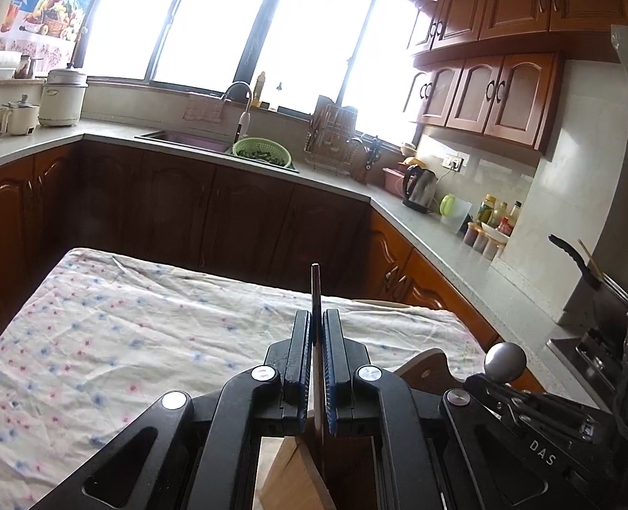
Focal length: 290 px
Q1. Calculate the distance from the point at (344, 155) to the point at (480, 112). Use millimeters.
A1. 820mm

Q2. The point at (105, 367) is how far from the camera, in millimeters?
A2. 237mm

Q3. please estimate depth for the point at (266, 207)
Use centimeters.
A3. 128.0cm

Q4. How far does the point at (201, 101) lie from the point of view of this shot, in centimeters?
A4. 147.5cm

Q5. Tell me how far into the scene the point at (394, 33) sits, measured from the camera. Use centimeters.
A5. 161.5cm

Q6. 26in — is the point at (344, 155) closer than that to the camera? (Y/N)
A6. N

